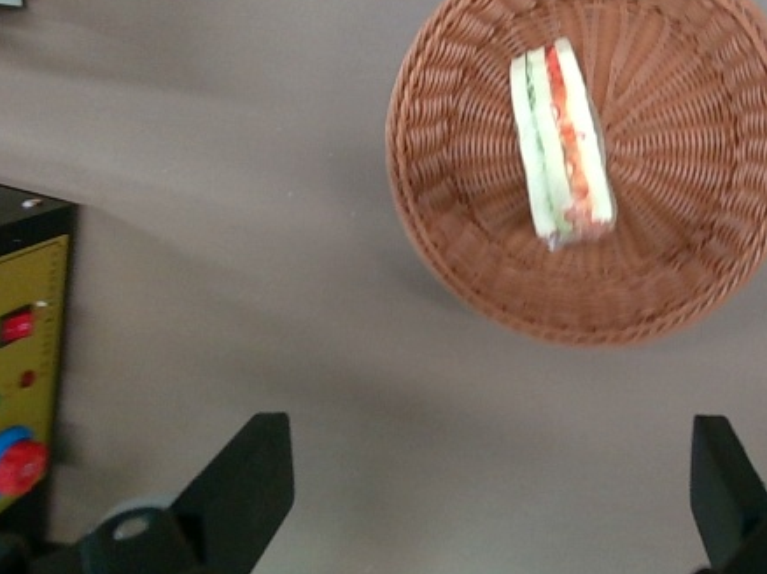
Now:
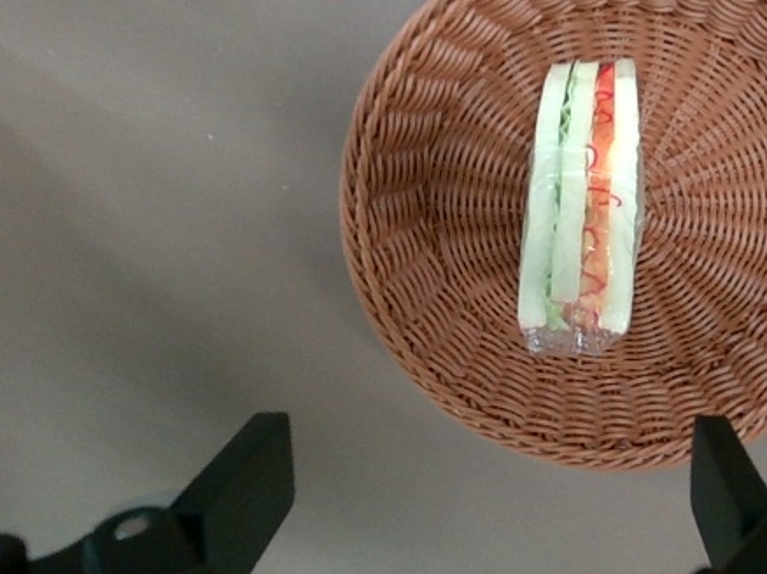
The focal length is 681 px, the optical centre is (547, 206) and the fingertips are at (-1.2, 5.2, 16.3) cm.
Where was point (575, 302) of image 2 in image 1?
[570, 208]
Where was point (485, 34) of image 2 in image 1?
[459, 54]
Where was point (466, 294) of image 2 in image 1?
[507, 247]
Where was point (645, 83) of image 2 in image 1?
[582, 50]
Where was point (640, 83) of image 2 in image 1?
[577, 51]
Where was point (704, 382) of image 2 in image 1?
[702, 253]
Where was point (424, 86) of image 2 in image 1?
[428, 105]
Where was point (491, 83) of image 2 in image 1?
[474, 88]
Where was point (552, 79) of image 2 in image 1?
[514, 69]
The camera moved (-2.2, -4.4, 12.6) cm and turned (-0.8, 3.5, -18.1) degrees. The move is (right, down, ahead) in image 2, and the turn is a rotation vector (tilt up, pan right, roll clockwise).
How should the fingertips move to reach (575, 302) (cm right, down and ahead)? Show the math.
Match in image 1: (570, 208)
Lens distortion: small
Without the rotation = (570, 208) rotated by (0.8, -3.5, 18.1) degrees = (529, 199)
Parallax in y = 199 - 302 = -103 px
Pixels from centre = 199 - 206 = -7 px
Depth = (focal length · move down - pixels from centre · move ahead) / parallax = (681 · (-4.4) - (-7) · 12.6) / (-103) = (-2996.4 - (-88.2)) / (-103) = -2908.2 / (-103) = 28.2 cm
Right of the camera = (x - centre x) · depth / focal length = (575 - 547) · 28.2 / 681 = 1.2 cm
Down from the camera = (y - centre y) · depth / focal length = (302 - 206) · 28.2 / 681 = 4.0 cm
Offset = (right, down, depth) - fingertips = (1.2, 4.0, 28.2) - (-1.2, 5.2, 16.3) = (2.4, -1.2, 11.9) cm
Is that point where the fingertips would close? no
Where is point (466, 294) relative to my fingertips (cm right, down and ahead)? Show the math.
Match in image 1: (507, 247)
Lens distortion: small
Without the rotation = (507, 247) rotated by (0.8, -3.5, 18.1) degrees = (456, 217)
Parallax in y = 217 - 294 = -77 px
Pixels from centre = 217 - 206 = 11 px
Depth = (focal length · move down - pixels from centre · move ahead) / parallax = (681 · (-4.4) - 11 · 12.6) / (-77) = (-2996.4 - 138.6) / (-77) = -3135 / (-77) = 40.7 cm
Right of the camera = (x - centre x) · depth / focal length = (466 - 547) · 40.7 / 681 = -4.8 cm
Down from the camera = (y - centre y) · depth / focal length = (294 - 206) · 40.7 / 681 = 5.3 cm
Offset = (right, down, depth) - fingertips = (-4.8, 5.3, 40.7) - (-1.2, 5.2, 16.3) = (-3.6, 0.1, 24.4) cm
Is that point where the fingertips would close? no
